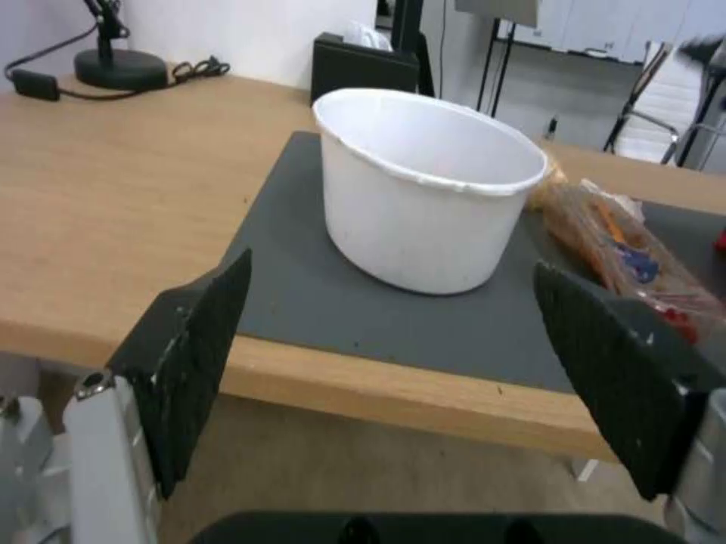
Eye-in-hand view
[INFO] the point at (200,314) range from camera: 3.7 in
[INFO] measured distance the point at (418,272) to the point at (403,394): 3.7 in
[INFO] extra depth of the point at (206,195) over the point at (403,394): 5.9 in
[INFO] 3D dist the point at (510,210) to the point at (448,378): 5.1 in
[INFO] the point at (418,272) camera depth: 13.1 in
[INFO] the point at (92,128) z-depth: 19.7 in
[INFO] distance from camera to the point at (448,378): 11.1 in
